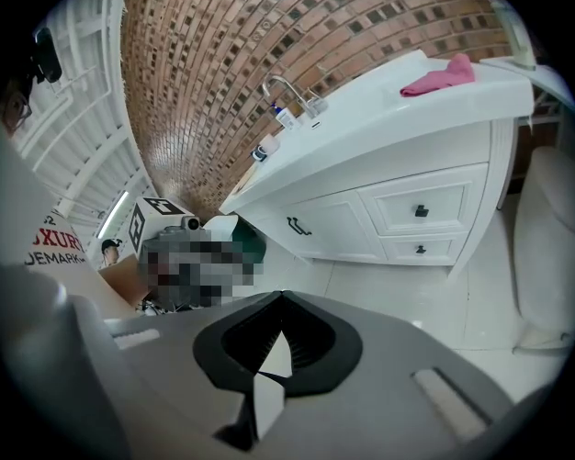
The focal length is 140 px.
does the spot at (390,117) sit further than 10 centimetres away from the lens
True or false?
True
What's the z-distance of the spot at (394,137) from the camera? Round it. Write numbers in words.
Seventeen centimetres
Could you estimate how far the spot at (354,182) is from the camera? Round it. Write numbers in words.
Thirty-one centimetres
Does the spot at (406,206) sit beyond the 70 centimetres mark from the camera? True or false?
False
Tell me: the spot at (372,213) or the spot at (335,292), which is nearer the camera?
The spot at (372,213)
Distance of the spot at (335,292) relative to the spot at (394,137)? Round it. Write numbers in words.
Eighty centimetres
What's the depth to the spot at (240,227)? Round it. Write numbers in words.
One hundred fifty-seven centimetres
